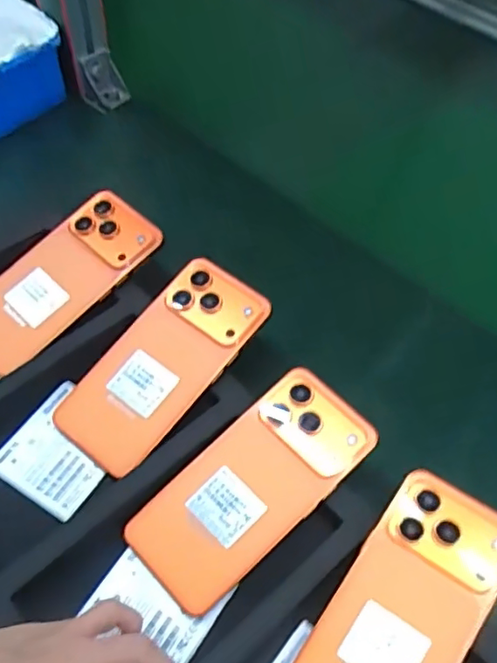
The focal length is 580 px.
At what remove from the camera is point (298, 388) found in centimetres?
38.8

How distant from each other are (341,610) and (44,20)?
566mm

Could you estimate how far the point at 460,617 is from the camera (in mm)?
318

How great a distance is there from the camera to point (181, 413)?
0.394 metres

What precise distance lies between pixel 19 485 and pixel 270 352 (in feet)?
0.667

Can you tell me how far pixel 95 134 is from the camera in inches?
24.33

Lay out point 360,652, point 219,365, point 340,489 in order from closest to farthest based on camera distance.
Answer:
1. point 360,652
2. point 340,489
3. point 219,365

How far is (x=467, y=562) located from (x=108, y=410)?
24.9cm

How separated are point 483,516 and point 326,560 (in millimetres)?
98

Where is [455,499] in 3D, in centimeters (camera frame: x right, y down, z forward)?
(12.5, 10.5, 34.4)

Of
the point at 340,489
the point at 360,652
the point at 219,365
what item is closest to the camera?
the point at 360,652

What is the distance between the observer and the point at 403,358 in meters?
0.464

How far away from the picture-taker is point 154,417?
394 mm

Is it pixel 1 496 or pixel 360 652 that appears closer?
pixel 360 652

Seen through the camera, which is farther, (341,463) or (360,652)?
(341,463)

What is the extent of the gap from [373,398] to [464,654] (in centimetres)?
18.6

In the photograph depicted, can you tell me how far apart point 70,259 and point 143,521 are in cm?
21.4

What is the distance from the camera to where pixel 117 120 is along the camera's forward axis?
0.628m

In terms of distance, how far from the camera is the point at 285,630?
33.0 cm

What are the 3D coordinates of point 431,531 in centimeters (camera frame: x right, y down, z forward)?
(10.9, 12.3, 33.7)

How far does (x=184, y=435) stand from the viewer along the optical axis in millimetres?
386

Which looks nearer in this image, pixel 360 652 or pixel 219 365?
pixel 360 652

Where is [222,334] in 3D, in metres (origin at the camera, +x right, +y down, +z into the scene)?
(-0.019, 0.008, 0.416)
